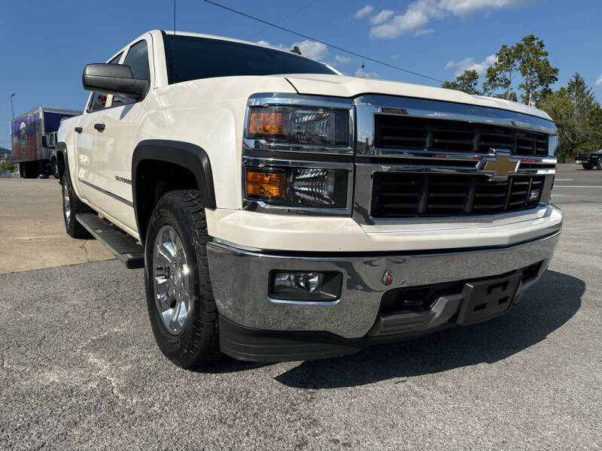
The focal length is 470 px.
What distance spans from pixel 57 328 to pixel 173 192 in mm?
1225

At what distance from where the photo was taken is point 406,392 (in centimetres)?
215

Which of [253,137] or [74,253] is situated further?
[74,253]

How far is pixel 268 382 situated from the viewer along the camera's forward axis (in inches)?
87.9

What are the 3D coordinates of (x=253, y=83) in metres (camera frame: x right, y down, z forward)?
(-0.19, -0.57, 1.88)

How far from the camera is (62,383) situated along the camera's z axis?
218cm

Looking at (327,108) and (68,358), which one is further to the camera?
(68,358)

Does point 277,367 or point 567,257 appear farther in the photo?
point 567,257

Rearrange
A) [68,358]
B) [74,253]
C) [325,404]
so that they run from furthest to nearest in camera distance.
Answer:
1. [74,253]
2. [68,358]
3. [325,404]

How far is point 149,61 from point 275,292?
6.69 feet

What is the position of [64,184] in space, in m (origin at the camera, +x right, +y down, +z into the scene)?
(-2.96, -0.51, 5.89)

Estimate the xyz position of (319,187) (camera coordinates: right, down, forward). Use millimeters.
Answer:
(71, -146, 1803)

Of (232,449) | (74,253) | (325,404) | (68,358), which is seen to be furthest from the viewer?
(74,253)

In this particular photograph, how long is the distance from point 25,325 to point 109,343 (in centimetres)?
66

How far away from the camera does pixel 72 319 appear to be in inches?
117

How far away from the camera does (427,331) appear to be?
209 centimetres

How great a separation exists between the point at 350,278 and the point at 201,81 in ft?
4.03

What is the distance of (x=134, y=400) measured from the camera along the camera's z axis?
205 cm

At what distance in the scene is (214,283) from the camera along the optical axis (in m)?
1.95

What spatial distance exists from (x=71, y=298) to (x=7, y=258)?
64.9 inches

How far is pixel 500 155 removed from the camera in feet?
7.12

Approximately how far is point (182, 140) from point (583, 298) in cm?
317

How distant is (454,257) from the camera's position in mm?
1986
